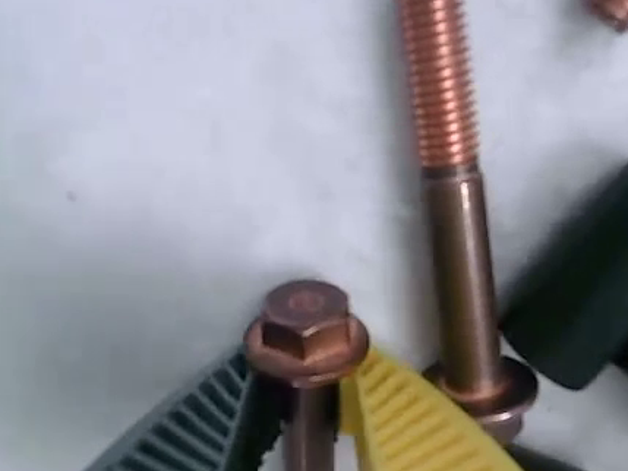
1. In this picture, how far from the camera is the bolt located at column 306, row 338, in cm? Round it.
In camera coordinates, the bolt located at column 306, row 338 has a depth of 10 cm.
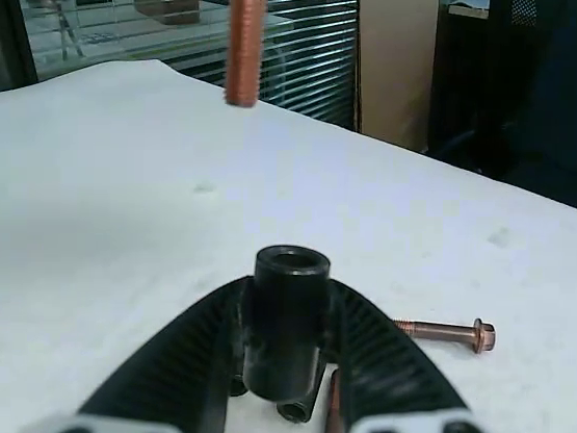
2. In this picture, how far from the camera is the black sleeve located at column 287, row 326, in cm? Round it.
In camera coordinates, the black sleeve located at column 287, row 326 has a depth of 12 cm.
